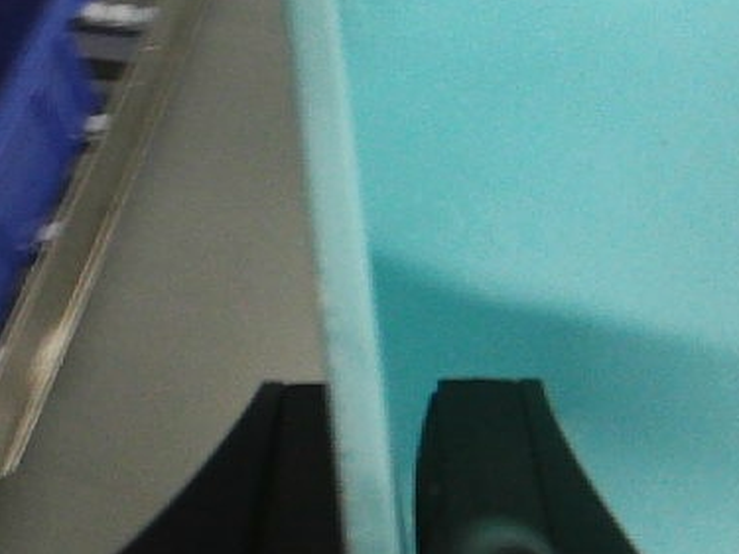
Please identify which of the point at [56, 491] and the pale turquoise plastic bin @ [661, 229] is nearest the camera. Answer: pale turquoise plastic bin @ [661, 229]
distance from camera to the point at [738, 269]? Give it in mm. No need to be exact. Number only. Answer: 193
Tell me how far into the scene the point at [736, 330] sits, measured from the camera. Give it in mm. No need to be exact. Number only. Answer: 190
